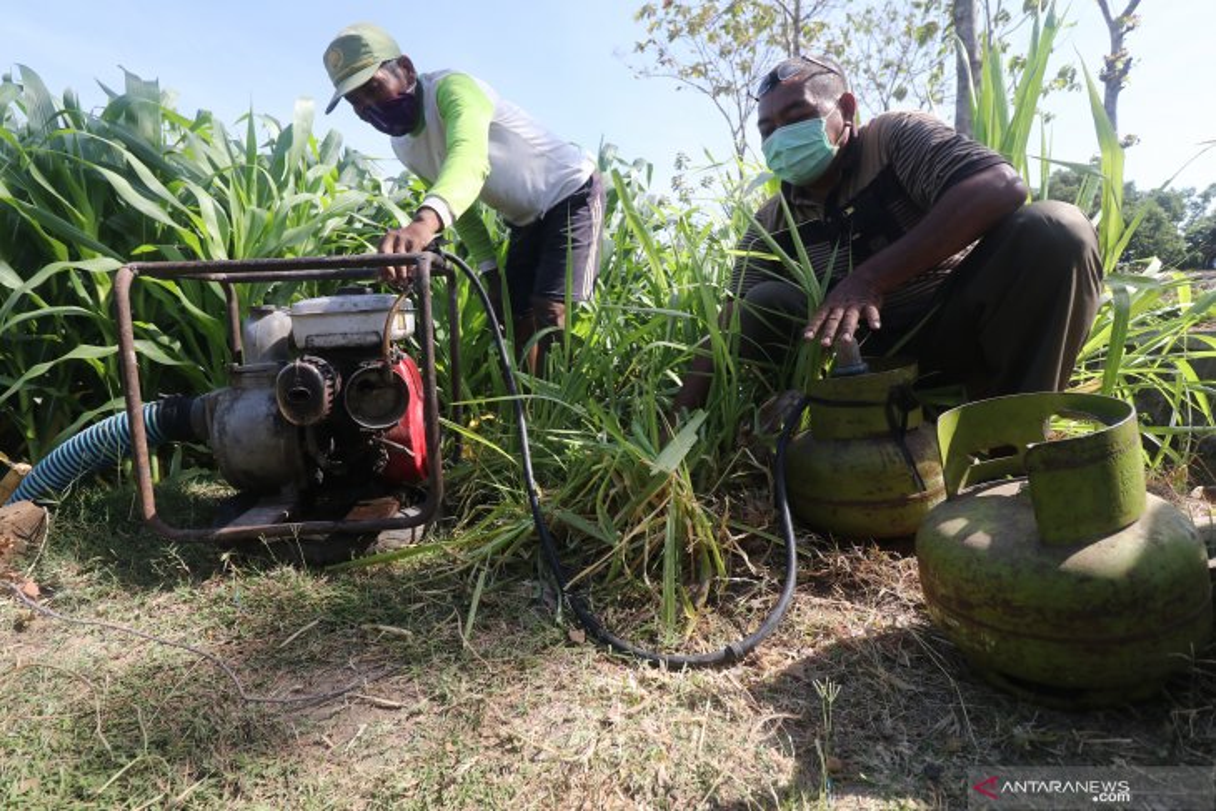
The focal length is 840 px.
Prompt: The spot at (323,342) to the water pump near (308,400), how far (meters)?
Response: 0.12

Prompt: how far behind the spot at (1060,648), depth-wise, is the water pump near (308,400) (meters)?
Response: 0.41

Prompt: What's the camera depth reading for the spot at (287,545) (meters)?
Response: 1.41

